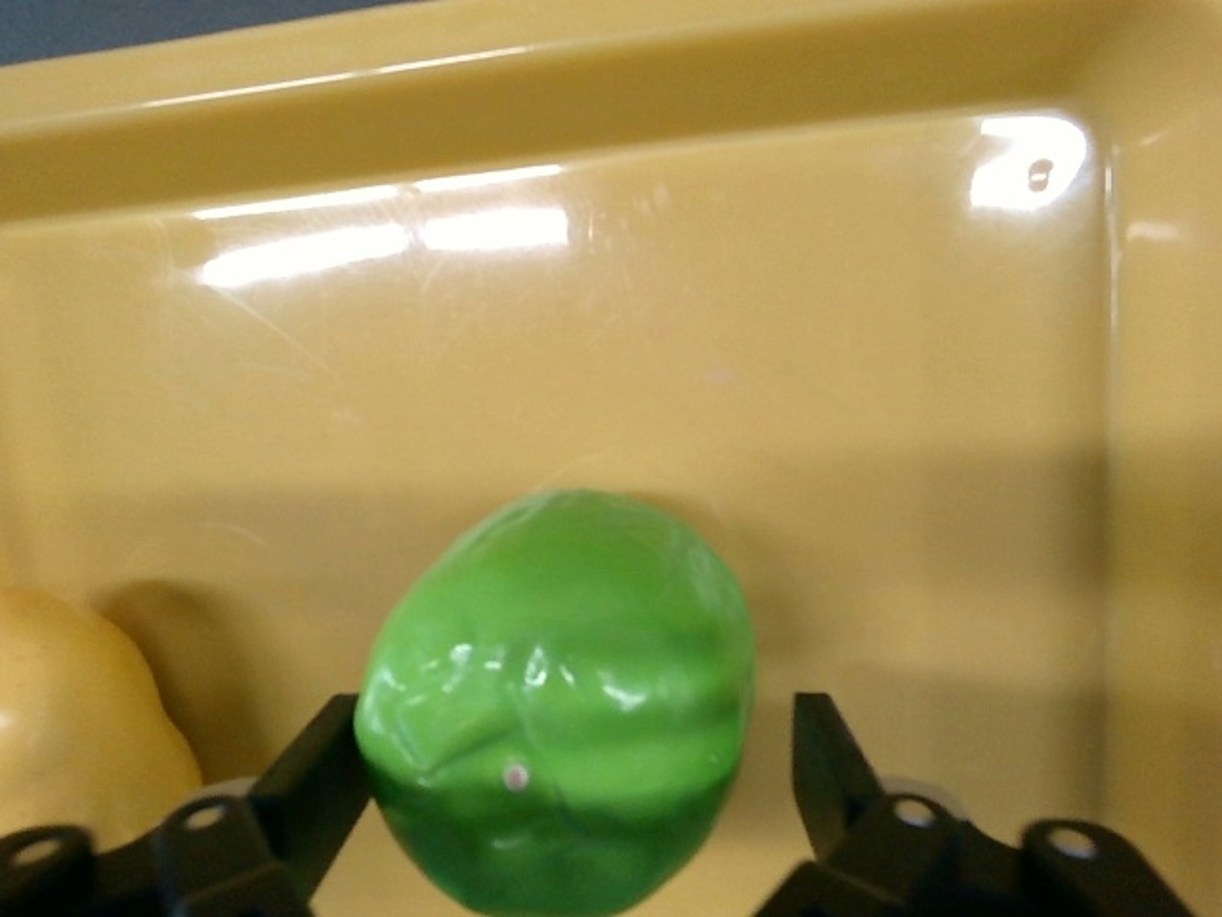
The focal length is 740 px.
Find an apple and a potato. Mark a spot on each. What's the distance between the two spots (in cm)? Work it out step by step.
Apple: at (552, 698), depth ≈ 11.8 cm
Potato: at (65, 726), depth ≈ 17.5 cm
Gap in the image plane ≈ 12.4 cm
Depth gap = 17.5 - 11.8 = 5.7 cm
Total distance = √(gap in the image plane² + depth gap²) = √(12.4² + 5.7²) = 13.6 cm
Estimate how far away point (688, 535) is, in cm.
15.4
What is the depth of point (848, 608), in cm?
17.5
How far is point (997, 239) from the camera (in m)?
0.16
